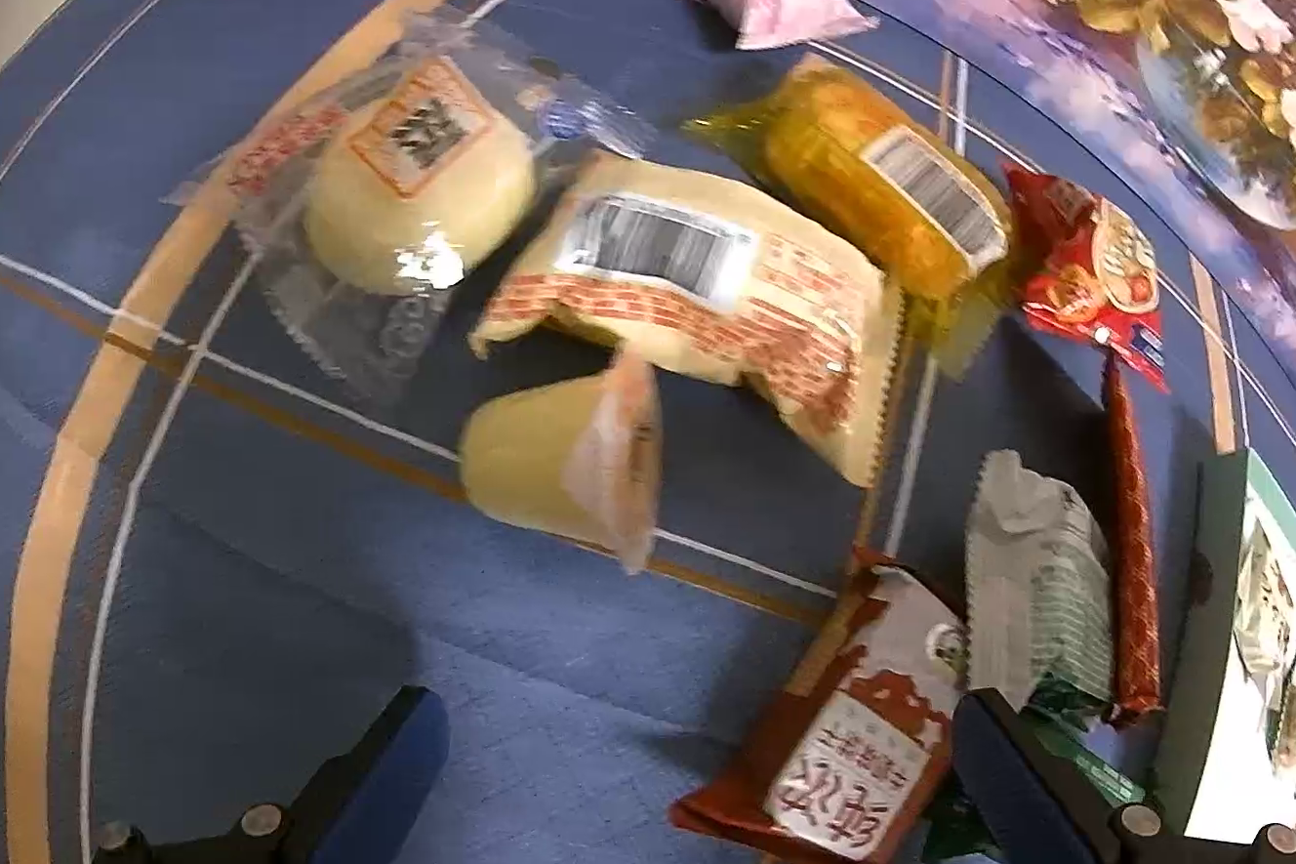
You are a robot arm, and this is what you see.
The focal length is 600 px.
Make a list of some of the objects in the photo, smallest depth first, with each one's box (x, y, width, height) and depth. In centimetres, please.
beige snack package: [460, 348, 200, 225]; 10.2 cm
beige snack package: [304, 58, 234, 237]; 10.3 cm
beige snack package: [470, 154, 432, 334]; 11.2 cm
red stick package: [1104, 352, 57, 375]; 13.3 cm
yellow snack package: [685, 55, 328, 269]; 13.9 cm
red stick package: [1005, 166, 161, 225]; 14.9 cm

